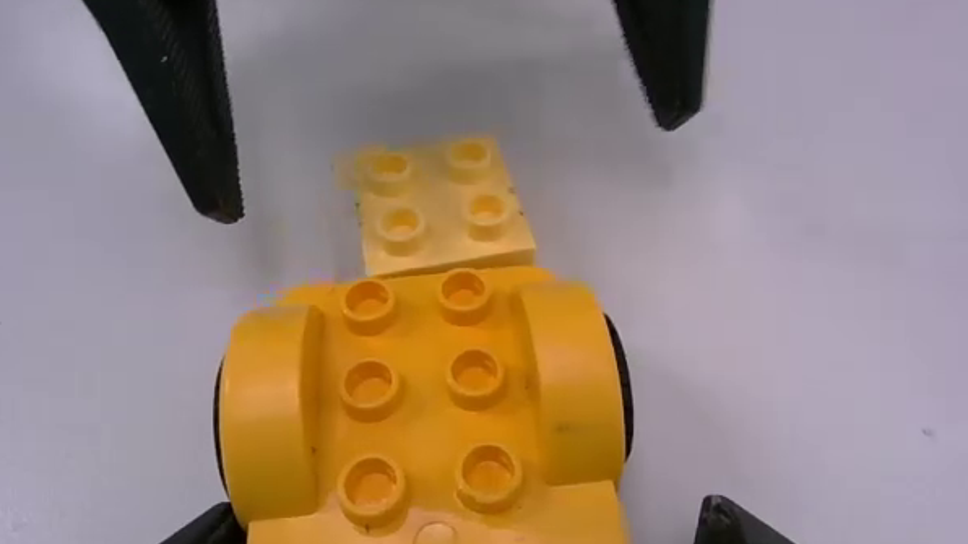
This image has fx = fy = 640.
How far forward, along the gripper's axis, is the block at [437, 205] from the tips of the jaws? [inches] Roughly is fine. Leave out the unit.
2
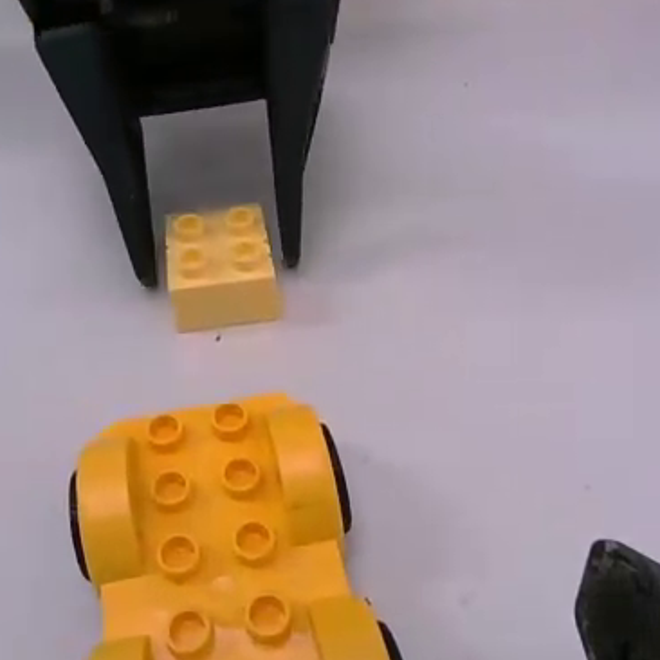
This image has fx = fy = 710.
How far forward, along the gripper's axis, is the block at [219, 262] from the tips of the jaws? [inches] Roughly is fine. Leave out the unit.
5
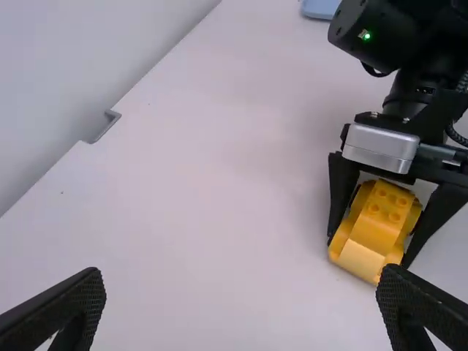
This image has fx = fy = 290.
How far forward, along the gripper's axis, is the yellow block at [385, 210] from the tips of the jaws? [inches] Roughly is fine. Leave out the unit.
5
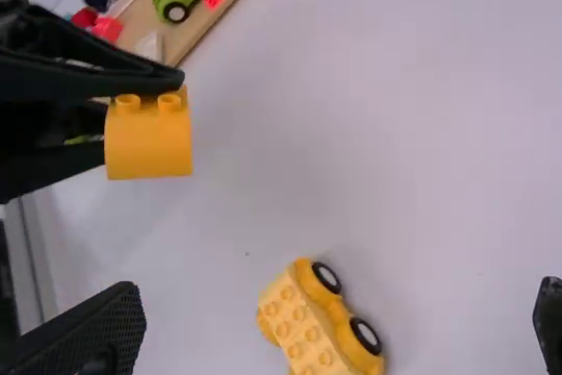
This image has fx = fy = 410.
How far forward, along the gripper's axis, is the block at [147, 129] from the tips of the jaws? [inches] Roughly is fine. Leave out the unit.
3
